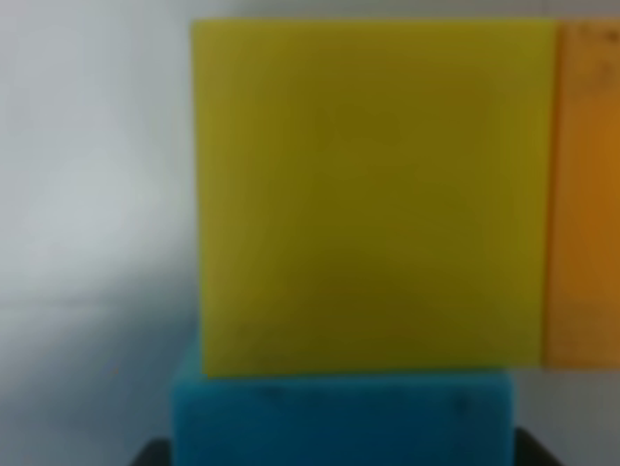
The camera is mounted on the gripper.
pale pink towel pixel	Not in view.
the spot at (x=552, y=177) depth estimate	100 mm.
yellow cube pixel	(x=369, y=194)
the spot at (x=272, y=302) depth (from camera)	95 mm.
